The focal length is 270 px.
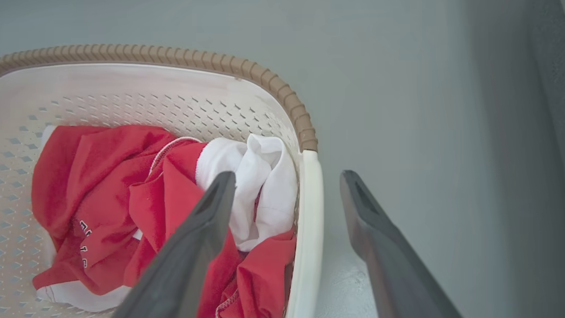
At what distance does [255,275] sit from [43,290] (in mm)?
192

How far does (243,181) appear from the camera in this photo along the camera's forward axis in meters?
0.210

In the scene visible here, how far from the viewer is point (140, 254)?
8.23 inches

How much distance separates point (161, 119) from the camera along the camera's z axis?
23.9cm

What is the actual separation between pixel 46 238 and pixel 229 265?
18.4 centimetres

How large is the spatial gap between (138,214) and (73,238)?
84mm

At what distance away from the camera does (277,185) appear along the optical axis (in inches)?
8.06

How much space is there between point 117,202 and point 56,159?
0.225 ft

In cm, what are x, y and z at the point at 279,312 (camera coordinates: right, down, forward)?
(-0.2, 10.3, 17.2)

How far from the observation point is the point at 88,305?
223mm

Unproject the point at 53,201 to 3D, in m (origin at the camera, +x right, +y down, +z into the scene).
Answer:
(-0.193, 0.036, 0.226)

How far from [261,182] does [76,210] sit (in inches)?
6.34

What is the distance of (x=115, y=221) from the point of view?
8.53 inches

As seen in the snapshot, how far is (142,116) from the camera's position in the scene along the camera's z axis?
0.241 meters

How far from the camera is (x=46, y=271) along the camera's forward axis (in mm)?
227

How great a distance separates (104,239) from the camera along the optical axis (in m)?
0.212

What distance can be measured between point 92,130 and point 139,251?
12.1cm

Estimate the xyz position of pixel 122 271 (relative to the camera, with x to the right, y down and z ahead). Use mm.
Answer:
(-133, 93, 219)
